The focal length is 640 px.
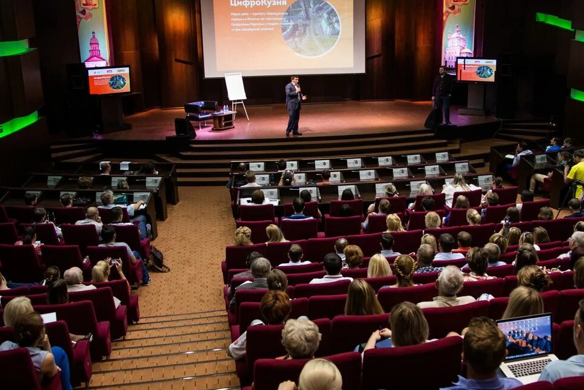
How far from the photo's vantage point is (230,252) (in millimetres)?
7012

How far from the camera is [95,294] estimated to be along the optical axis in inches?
223

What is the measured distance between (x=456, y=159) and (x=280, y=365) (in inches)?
443

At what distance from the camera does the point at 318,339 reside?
3.21 metres

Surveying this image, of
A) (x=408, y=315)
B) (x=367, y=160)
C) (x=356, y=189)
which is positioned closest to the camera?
(x=408, y=315)

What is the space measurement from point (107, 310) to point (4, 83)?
7.34m

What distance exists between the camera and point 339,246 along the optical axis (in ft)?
20.0

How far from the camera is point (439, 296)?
13.6 feet

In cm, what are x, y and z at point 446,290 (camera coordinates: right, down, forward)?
(101, 63, 407)

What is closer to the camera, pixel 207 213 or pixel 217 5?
pixel 207 213

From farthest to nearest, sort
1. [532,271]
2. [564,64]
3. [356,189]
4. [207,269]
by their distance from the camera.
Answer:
[564,64] > [356,189] > [207,269] > [532,271]

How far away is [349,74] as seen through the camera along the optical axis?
752 inches

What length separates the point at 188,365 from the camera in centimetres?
520

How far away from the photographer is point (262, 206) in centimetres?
922

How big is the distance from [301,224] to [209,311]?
1.70 meters

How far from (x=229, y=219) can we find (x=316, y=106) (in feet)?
28.0

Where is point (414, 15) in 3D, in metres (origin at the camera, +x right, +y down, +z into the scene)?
(3.74, -5.45, 19.33)

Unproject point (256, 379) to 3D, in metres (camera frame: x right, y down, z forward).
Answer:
(-0.18, 0.95, 3.26)

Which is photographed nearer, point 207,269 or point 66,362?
point 66,362

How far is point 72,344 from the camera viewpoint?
4.87 m

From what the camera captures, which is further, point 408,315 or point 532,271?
point 532,271

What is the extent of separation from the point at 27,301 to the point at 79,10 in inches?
544

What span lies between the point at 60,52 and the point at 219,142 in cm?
495
